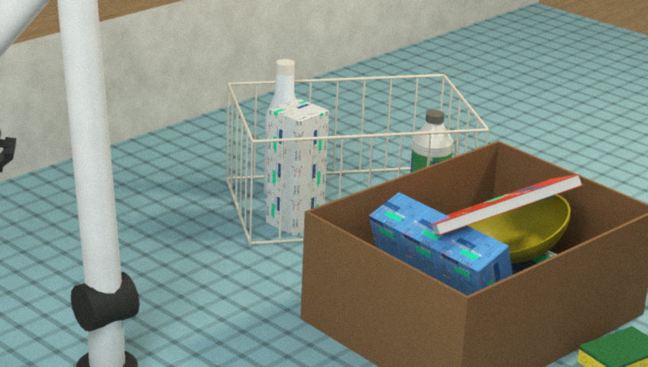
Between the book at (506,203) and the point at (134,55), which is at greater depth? point at (134,55)
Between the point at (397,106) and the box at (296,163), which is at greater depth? point at (397,106)
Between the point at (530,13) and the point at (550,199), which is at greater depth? point at (530,13)
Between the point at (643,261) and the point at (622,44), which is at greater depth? point at (622,44)
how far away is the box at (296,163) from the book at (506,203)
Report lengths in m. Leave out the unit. 0.40
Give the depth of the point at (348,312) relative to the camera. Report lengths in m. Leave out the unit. 1.88
